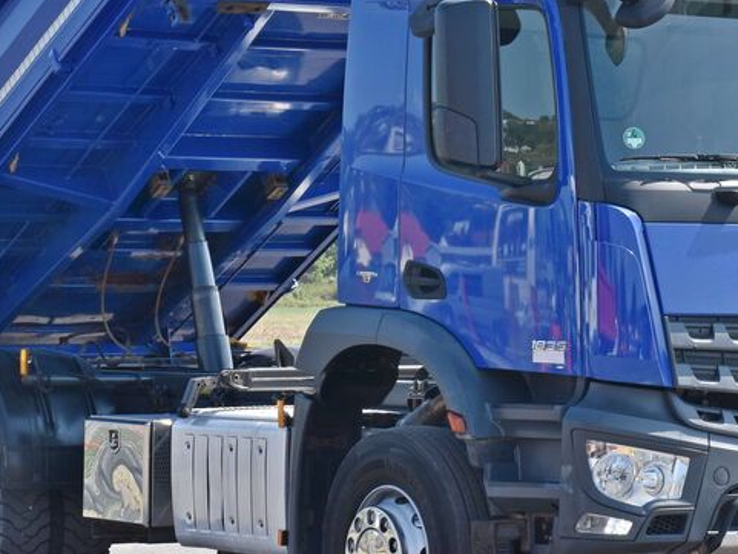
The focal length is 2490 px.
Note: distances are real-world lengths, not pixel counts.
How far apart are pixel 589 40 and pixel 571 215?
0.71 m

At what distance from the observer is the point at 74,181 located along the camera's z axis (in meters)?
12.8

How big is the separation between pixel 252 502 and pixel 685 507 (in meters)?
2.50

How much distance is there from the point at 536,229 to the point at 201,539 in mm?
2829

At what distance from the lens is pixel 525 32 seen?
9.96 m

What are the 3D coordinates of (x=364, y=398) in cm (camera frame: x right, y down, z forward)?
(-2, 54, 1107)

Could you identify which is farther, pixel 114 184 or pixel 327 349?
pixel 114 184

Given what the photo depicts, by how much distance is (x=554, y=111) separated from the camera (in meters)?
9.77

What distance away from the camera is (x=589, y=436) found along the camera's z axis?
9.58m

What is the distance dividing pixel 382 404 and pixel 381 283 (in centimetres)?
69

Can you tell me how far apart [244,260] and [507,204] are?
4.09 metres

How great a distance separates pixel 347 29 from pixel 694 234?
2.73 metres

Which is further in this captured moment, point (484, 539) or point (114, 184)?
point (114, 184)

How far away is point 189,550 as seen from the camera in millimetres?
17125

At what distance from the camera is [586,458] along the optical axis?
9608 mm

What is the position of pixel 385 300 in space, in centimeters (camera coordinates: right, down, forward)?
(7, 10, 1063)

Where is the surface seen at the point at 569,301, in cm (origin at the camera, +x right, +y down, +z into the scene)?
(78, 10, 967)

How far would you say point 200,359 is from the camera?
44.0 feet

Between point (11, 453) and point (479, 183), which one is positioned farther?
point (11, 453)

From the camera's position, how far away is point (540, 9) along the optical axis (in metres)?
9.90

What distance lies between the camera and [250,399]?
12.1m
